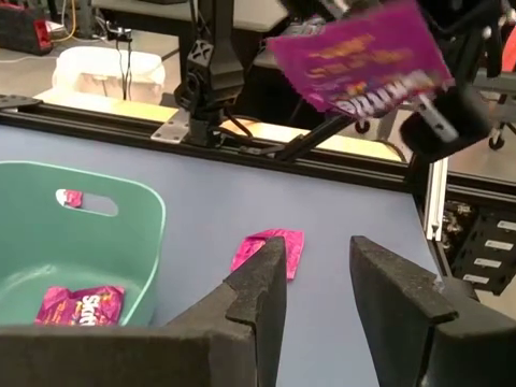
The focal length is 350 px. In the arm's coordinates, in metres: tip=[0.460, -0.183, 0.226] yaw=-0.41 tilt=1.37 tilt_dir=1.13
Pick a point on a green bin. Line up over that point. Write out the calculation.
Green bin: at (23, 245)
Going straight down, the gripper lands: below the image
Error right in the image ≈ -0.245 m
Error up in the image ≈ 0.182 m
Image right, in the arm's axes = (cos(yaw), sin(yaw)) = (cos(-0.41), sin(-0.41)) = (0.917, -0.399)
Image up, in the arm's axes = (-sin(yaw), cos(yaw)) = (0.399, 0.917)
Move = error right · image right + error up · image up = -0.245 · (0.917, -0.399) + 0.182 · (0.399, 0.917) = (-0.152, 0.265) m
Goal = tip + move = (0.460, -0.183) + (-0.152, 0.265) = (0.308, 0.082) m
Distance to move = √((-0.152)² + 0.265²) = 0.305 m
Lined up already (within 0.02 m)? 0.305 ≥ 0.02, so no
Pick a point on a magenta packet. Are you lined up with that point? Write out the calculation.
Magenta packet: at (87, 306)
Going straight down, the gripper lands: below the image
Error right in the image ≈ -0.164 m
Error up in the image ≈ 0.137 m
Image right, in the arm's axes = (cos(yaw), sin(yaw)) = (cos(-0.41), sin(-0.41)) = (0.917, -0.399)
Image up, in the arm's axes = (-sin(yaw), cos(yaw)) = (0.399, 0.917)
Move = error right · image right + error up · image up = -0.164 · (0.917, -0.399) + 0.137 · (0.399, 0.917) = (-0.096, 0.191) m
Goal = tip + move = (0.460, -0.183) + (-0.096, 0.191) = (0.364, 0.008) m
Distance to move = √((-0.096)² + 0.191²) = 0.214 m
Lined up (within 0.02 m)? 0.214 ≥ 0.02, so no
